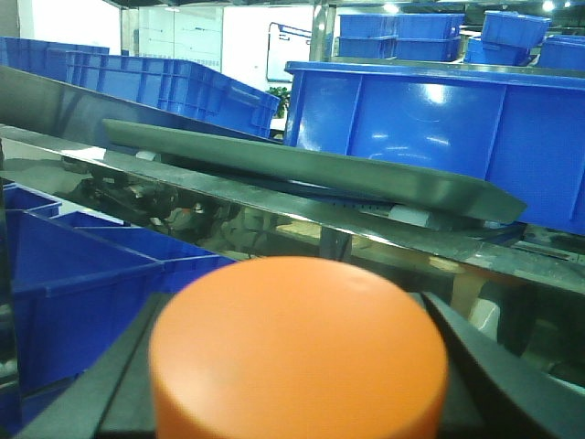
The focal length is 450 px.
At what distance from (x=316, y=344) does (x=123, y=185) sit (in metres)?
0.29

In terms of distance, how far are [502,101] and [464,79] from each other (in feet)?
0.18

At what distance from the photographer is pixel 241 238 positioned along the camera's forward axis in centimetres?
28.1

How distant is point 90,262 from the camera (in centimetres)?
89.4

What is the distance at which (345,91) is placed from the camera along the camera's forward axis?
2.212ft

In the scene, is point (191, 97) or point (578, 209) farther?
point (191, 97)

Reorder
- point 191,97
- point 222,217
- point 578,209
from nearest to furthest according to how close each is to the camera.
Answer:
point 222,217 < point 578,209 < point 191,97

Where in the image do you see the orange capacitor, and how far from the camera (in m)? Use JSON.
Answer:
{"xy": [298, 352], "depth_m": 0.070}

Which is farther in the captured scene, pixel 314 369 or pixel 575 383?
pixel 575 383

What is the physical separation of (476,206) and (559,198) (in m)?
0.35

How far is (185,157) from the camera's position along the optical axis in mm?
400

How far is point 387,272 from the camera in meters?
0.23

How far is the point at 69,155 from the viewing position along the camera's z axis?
14.34 inches

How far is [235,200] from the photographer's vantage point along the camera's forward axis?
0.28 metres

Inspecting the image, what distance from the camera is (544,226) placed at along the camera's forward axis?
0.55 meters

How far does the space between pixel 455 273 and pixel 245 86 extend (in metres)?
0.85

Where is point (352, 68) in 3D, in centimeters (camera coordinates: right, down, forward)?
(8.6, -19.1, 64.1)

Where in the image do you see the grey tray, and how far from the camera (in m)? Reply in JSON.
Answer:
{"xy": [302, 165], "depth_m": 0.307}

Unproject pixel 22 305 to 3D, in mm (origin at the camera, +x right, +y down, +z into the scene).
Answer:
(-371, 142, 626)
